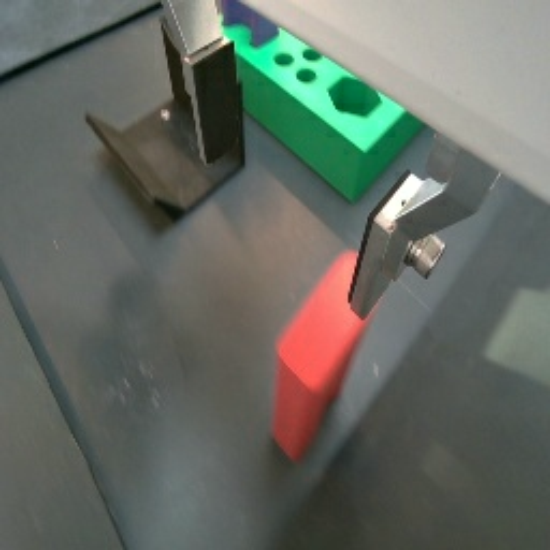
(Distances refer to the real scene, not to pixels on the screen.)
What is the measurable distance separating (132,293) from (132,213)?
2.75 inches

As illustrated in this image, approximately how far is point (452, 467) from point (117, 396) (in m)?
0.22

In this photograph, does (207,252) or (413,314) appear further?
(207,252)

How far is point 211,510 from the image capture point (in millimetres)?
213

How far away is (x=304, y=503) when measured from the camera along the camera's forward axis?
20.5 centimetres

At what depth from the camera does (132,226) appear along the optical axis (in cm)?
31.5

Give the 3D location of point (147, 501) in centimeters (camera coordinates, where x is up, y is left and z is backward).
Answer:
(-11.0, 7.8, -21.5)

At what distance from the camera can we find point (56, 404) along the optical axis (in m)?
0.23

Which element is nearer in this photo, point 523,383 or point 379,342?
point 523,383

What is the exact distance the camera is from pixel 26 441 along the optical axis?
0.667 feet

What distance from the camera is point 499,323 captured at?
8.63 inches

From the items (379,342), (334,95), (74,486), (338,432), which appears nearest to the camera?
(74,486)

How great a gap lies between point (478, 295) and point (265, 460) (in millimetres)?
182

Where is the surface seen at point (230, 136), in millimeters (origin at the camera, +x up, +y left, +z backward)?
(53, 19, -170)

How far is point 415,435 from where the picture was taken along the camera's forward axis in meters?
0.20

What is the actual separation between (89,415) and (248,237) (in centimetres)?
16.6

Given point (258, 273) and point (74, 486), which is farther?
point (258, 273)

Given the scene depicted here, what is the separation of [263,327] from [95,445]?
135 millimetres

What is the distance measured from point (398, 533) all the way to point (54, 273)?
11.68 inches

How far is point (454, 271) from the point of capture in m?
0.30

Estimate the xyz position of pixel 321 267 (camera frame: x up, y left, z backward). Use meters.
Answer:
(0.005, -0.047, -0.298)

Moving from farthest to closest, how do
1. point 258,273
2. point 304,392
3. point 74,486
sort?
point 258,273 → point 74,486 → point 304,392

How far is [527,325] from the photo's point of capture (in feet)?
0.67
